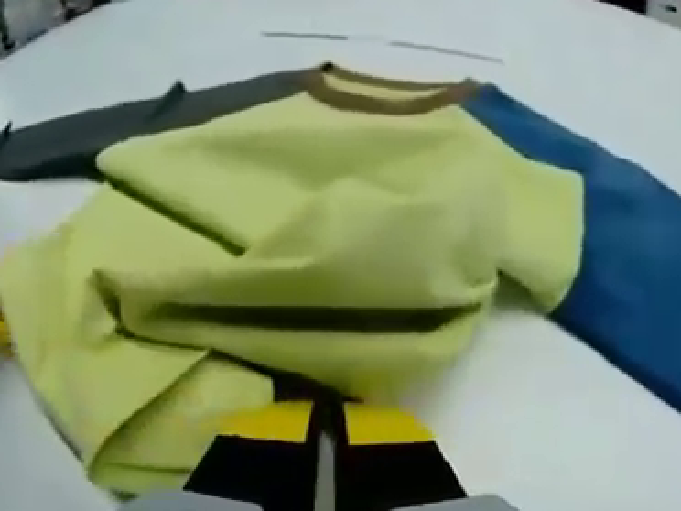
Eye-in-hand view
Tell me the distance between the camera and the point at (222,50).
A) 39.9 cm
B) 69.2 cm
C) 120.1 cm
D) 23.0 cm
A) 39.9 cm
If I drew a straight line from the point at (606,469) to the point at (367,352), how long would it be?
A) 1.4 cm
B) 2.7 cm
C) 5.1 cm
D) 9.7 cm
D) 9.7 cm
Identify whichever of the point at (64,339) and the point at (621,202) lies farther from the camera.
A) the point at (621,202)
B) the point at (64,339)
A) the point at (621,202)
